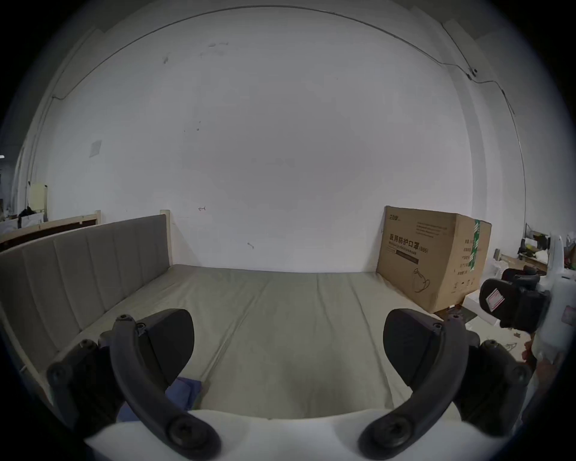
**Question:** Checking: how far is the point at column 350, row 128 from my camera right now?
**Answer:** 99.3 cm

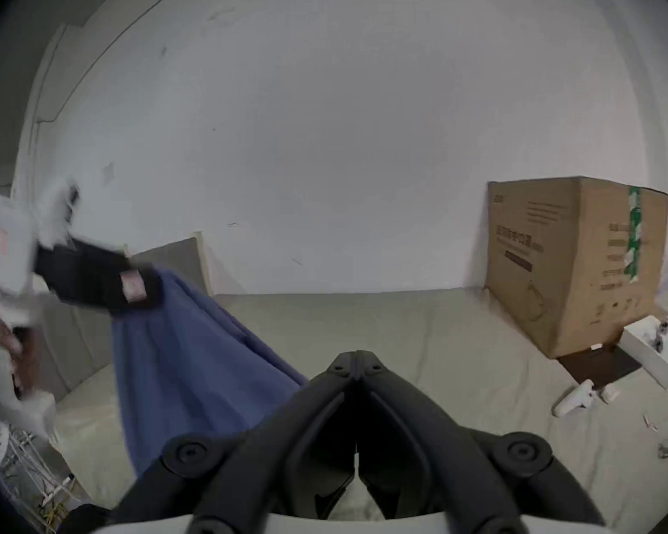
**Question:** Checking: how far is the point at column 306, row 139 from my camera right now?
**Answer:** 102.3 cm

